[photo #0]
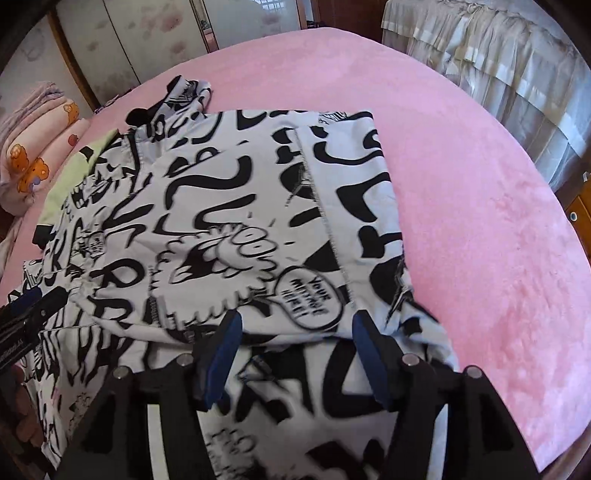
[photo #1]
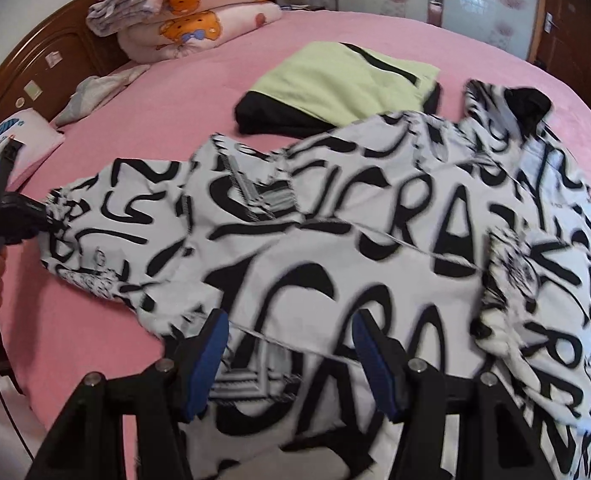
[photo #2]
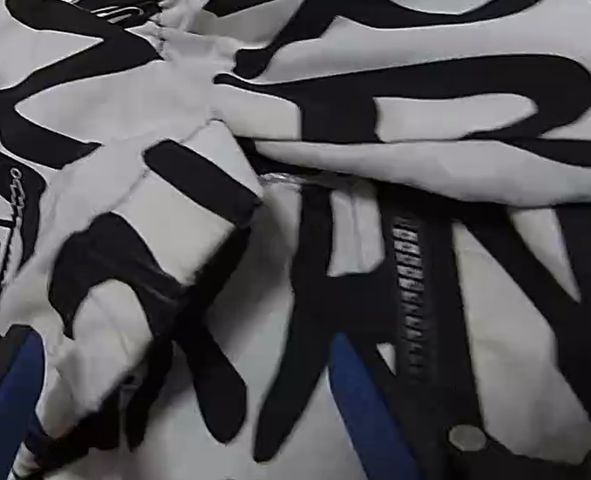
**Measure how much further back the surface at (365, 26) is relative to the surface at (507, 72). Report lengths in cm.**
Just about 2 centimeters.

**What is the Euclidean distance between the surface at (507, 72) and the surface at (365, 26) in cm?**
Best guess: 5 centimeters.

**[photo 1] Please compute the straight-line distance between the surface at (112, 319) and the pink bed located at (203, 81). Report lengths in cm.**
Looks like 55 centimeters.

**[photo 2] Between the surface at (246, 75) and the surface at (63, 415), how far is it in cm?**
~12 centimeters

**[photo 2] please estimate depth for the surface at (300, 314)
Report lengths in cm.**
Looks like 14 centimeters.

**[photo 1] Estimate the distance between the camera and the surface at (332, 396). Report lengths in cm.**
It's roughly 15 centimeters from the lens.

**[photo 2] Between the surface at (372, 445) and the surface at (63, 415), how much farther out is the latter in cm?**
Close to 3 centimeters.

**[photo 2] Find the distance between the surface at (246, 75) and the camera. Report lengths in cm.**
I'd estimate 16 centimeters.

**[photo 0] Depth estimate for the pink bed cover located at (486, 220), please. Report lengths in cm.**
Somewhere near 17 centimeters.

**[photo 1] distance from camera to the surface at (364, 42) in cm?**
About 59 centimeters from the camera.

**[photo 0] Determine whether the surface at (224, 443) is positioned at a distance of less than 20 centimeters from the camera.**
yes

